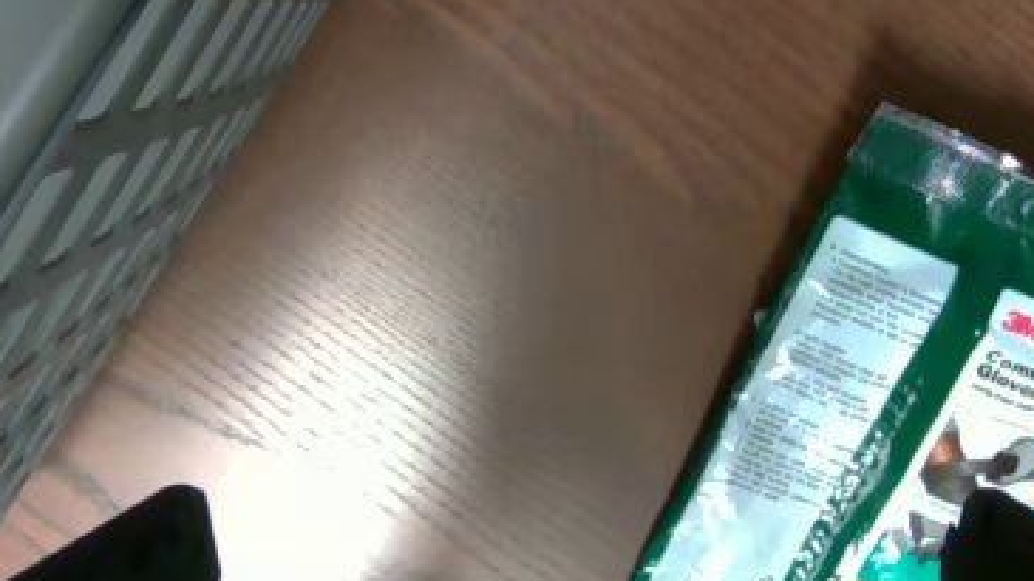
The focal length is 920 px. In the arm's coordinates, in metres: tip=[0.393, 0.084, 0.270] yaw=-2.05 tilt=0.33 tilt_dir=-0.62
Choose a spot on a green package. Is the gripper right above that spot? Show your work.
Green package: at (984, 293)
Going straight down, the gripper lands at: (538, 205)
Gap right in the image ≈ 0.166 m
Gap up in the image ≈ -0.026 m
Image right, in the arm's axes = (cos(yaw), sin(yaw)) = (cos(-2.05), sin(-2.05)) = (-0.461, -0.887)
Image up, in the arm's axes = (-sin(yaw), cos(yaw)) = (0.887, -0.461)
Move = gap right · image right + gap up · image up = 0.166 · (-0.461, -0.887) + (-0.026) · (0.887, -0.461) = (-0.100, -0.135) m
Target = tip + move = (0.393, 0.084) + (-0.100, -0.135) = (0.293, -0.051) m
Length of the move = √((-0.100)² + (-0.135)²) = 0.168 m
Lined up (within 0.02 m)? 0.168 ≥ 0.02, so no
